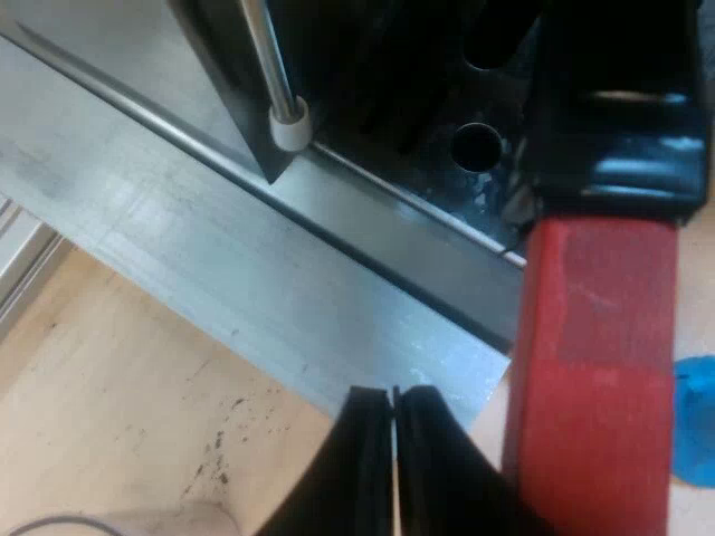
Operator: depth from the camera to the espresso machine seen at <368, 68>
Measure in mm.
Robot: 256mm
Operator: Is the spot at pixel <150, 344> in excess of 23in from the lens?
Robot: No
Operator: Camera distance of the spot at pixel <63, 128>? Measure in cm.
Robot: 26.2cm
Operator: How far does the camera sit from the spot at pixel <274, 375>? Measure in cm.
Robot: 23.8cm
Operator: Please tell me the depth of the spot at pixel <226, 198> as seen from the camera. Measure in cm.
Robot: 25.2cm
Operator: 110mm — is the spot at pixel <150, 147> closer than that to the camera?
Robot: No
